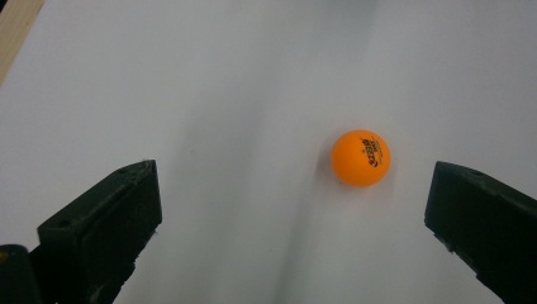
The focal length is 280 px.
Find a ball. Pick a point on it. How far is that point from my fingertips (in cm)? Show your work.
Where the fingertips would meet: pixel (292, 170), depth ≈ 11.4 cm
Ball: pixel (361, 157), depth ≈ 17.7 cm
Ahead = object depth − fingertip depth = 17.7 − 11.4 = 6.3 cm
Right of the fingertips ≈ 5.0 cm
Down from the fingertips ≈ -0.4 cm
Straight-line distance = √(ahead² + right² + down²) = √(6.3² + 5.0² + (-0.4)²) = 8.1 cm
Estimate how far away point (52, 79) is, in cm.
30.2
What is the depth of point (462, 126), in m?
0.21
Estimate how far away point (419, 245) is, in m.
0.19
